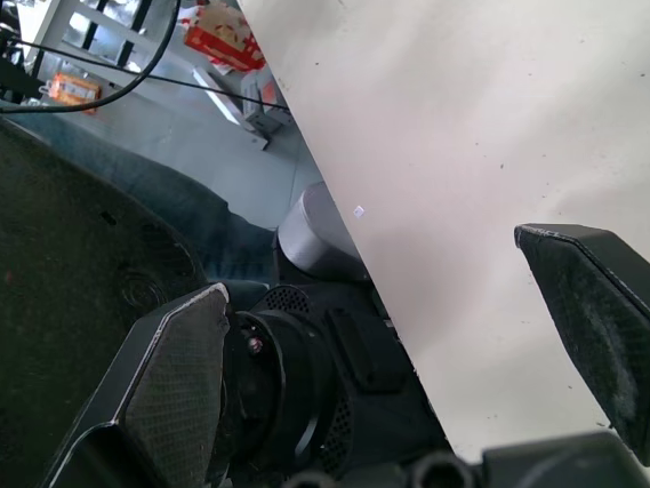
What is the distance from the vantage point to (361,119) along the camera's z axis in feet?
0.645

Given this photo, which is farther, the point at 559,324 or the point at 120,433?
the point at 559,324

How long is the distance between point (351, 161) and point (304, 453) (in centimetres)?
14.7

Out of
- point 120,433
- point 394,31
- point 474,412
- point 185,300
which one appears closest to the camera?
point 120,433

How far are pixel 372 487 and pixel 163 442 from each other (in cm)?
3.7

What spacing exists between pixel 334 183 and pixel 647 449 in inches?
5.92

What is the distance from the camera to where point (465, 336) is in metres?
0.140

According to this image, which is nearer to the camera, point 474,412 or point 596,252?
point 596,252

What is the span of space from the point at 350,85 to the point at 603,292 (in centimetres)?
16.3

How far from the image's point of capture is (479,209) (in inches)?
5.89

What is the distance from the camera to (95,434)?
61 millimetres

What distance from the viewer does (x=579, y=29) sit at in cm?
14.6

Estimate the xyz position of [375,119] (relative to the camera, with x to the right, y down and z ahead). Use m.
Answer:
(0.022, -0.054, 0.192)

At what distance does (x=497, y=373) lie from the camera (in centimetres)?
13.0

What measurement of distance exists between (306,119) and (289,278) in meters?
0.189

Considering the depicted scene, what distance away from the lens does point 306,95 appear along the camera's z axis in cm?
22.4

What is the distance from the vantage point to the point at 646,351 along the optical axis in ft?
0.203

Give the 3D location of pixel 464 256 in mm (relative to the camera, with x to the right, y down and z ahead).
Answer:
(47, 4, 148)

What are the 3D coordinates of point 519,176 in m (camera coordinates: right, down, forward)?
(0.064, -0.022, 0.144)

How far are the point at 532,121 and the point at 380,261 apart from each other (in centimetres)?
7.2

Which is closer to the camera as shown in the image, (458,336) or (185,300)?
(185,300)

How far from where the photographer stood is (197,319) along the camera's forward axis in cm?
9.0

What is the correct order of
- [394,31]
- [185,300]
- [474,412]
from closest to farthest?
[185,300], [474,412], [394,31]
